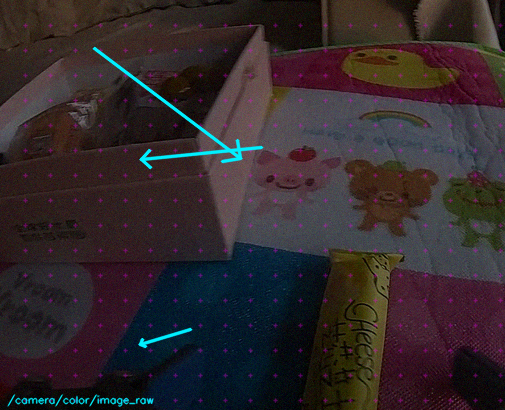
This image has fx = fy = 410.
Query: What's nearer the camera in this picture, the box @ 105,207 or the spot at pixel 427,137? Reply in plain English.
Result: Closer: the box @ 105,207
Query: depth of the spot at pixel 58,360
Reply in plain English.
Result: I'd estimate 16 cm.
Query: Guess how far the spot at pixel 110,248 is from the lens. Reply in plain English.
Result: 20 cm from the camera.
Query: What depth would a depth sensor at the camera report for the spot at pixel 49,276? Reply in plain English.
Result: 21 cm or so.
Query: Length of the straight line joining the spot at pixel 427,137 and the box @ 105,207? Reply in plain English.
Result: Just about 22 cm.
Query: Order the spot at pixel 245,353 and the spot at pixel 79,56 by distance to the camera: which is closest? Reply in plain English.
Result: The spot at pixel 245,353 is the nearer one.
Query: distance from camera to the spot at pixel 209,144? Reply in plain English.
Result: It's 18 cm away.
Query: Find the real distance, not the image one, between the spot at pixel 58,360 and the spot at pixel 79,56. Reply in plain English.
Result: Looks like 28 cm.
